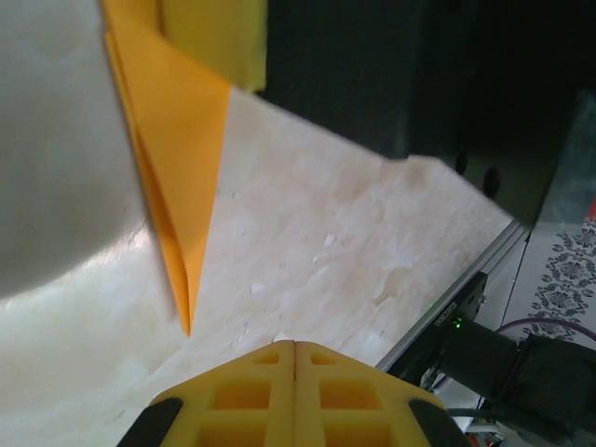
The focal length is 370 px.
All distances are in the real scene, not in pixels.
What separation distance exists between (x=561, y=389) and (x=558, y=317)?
38.9cm

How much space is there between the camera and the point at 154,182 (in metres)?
0.11

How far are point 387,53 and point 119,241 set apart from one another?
8.7 centimetres

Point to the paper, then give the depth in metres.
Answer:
(182, 140), 0.109 metres

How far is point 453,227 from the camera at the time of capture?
1.031 ft

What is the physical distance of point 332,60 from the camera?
73mm

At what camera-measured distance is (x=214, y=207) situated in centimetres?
12.8

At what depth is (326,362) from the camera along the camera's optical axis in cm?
8.0

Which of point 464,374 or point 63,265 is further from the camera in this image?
point 464,374

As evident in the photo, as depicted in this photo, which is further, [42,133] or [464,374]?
[464,374]

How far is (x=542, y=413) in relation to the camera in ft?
0.93

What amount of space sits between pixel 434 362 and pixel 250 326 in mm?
268

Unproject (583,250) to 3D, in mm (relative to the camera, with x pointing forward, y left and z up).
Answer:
(537, -432, -36)

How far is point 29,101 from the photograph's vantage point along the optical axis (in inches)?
3.21

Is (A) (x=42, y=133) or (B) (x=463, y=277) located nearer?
(A) (x=42, y=133)

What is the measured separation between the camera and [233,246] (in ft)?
0.46

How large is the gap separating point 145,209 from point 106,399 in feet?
0.22

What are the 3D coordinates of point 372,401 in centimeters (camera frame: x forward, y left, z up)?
(6.9, -1.5, -3.3)
